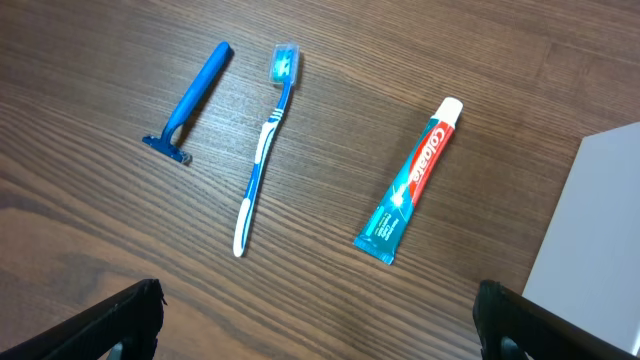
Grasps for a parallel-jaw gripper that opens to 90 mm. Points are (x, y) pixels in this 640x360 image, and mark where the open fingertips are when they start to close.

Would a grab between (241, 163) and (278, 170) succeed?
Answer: Yes

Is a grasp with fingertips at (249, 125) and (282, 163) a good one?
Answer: Yes

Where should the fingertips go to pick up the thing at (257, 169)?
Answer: [[248, 144], [283, 151]]

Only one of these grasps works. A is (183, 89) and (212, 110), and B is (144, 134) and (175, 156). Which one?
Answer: A

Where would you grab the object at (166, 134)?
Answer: [[182, 88], [212, 112]]

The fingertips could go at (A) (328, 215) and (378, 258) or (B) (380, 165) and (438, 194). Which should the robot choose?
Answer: B

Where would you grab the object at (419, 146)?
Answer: [[387, 164], [434, 193]]

